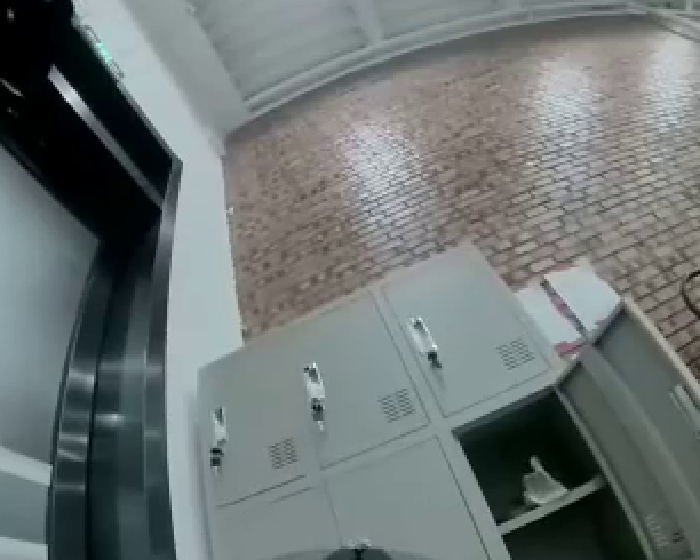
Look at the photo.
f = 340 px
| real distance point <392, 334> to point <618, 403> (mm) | 507 |
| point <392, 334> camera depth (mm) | 825 |
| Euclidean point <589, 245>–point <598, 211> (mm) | 226 |
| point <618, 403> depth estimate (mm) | 457 |
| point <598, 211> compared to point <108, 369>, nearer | point <108, 369> |
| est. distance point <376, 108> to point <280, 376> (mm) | 2449 |
